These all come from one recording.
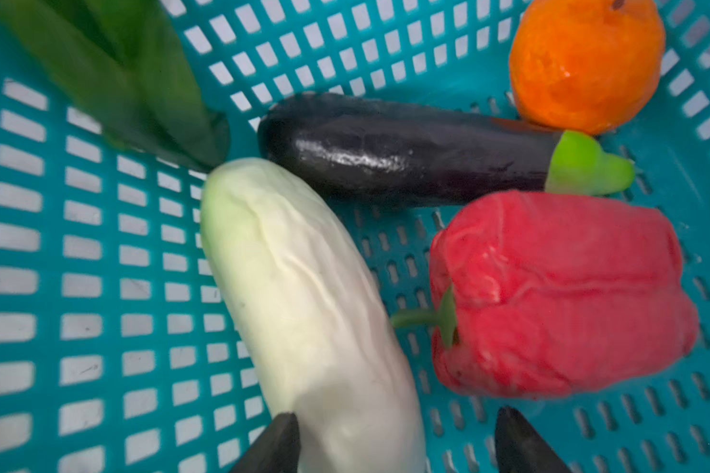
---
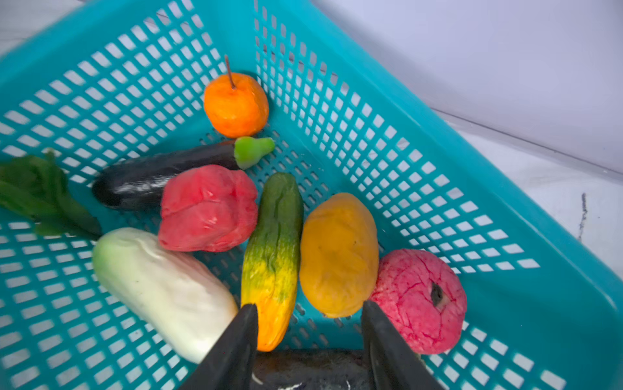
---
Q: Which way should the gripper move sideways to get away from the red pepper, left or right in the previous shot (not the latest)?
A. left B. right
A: A. left
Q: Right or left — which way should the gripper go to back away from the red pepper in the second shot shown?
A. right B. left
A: A. right
